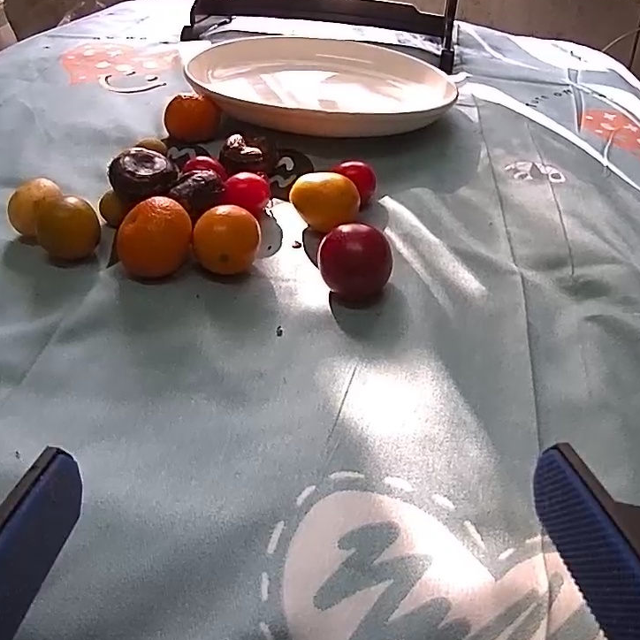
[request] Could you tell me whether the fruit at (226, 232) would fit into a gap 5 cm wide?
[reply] yes
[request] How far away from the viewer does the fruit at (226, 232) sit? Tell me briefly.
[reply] Measured from the camera, the fruit at (226, 232) is 28.5 cm away.
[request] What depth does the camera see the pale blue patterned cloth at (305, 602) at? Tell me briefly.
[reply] Looking through the camera, the pale blue patterned cloth at (305, 602) is about 15.1 cm away.
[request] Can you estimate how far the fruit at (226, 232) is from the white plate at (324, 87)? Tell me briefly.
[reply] The white plate at (324, 87) and the fruit at (226, 232) are 29.8 cm apart.
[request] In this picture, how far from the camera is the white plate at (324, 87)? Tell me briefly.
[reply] Relative to the camera, the white plate at (324, 87) sits at a depth of 52.0 cm.
